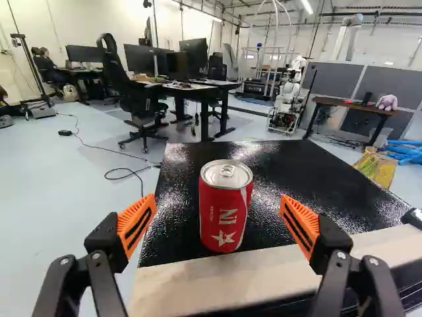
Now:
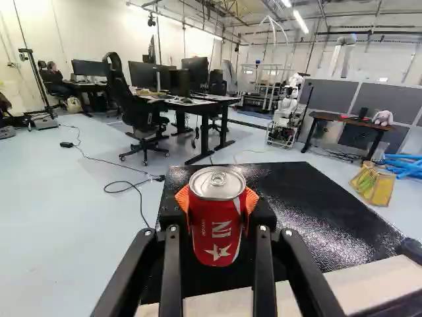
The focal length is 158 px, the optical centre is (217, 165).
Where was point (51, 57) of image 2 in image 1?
[44, 43]
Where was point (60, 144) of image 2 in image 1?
[59, 132]
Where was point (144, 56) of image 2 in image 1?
[140, 40]
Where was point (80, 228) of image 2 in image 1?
[82, 213]
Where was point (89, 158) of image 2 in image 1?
[88, 146]
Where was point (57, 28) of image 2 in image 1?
[50, 12]
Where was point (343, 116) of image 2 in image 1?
[346, 101]
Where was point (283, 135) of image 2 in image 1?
[285, 122]
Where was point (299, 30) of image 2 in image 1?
[303, 11]
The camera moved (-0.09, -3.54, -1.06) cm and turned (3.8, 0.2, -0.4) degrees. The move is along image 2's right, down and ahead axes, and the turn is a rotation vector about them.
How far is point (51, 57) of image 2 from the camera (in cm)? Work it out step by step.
Same point in image 1: (44, 43)
Lens distortion: too large to triangulate
Depth by eye: about 366.4 cm
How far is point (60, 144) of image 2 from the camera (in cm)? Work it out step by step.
Same point in image 1: (59, 132)
Lens distortion: small
Corrected for the turn = (59, 132) rotated by (-3.8, -0.2, 0.4) degrees = (60, 142)
Shift in y = 142 - 144 = -2 px, too small to triangulate
Depth by eye: about 231.5 cm
